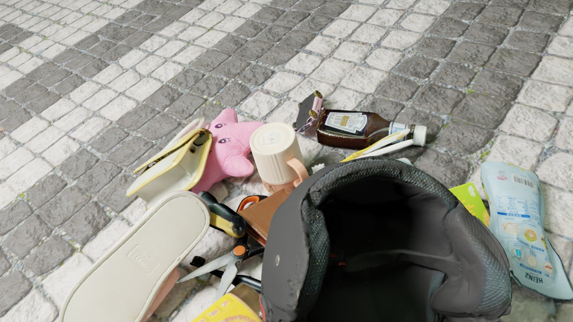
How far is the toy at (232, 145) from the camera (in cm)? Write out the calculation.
Endpoints: (227, 108), (206, 191)
Actual size: about 16.3 cm
Size in pixels = sqrt((227 - 206)^2 + (191 - 108)^2) = 86 px
Focal length: about 410 px
Depth = focal length * actual size / size in pixels = 410 * 16.3 / 86 = 77.7 cm
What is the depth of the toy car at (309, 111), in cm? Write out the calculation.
Endpoints: (318, 91), (296, 131)
Actual size: about 9.3 cm
Size in pixels = sqrt((318 - 296)^2 + (131 - 91)^2) = 46 px
Depth = focal length * actual size / size in pixels = 410 * 9.3 / 46 = 82.9 cm
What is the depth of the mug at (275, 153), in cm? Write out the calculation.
Endpoints: (268, 123), (289, 192)
Actual size: about 12.3 cm
Size in pixels = sqrt((289 - 268)^2 + (192 - 123)^2) = 72 px
Depth = focal length * actual size / size in pixels = 410 * 12.3 / 72 = 70.0 cm
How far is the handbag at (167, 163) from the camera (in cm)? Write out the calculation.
Endpoints: (126, 191), (207, 122)
Actual size: about 19.6 cm
Size in pixels = sqrt((207 - 126)^2 + (191 - 122)^2) = 106 px
Depth = focal length * actual size / size in pixels = 410 * 19.6 / 106 = 75.8 cm
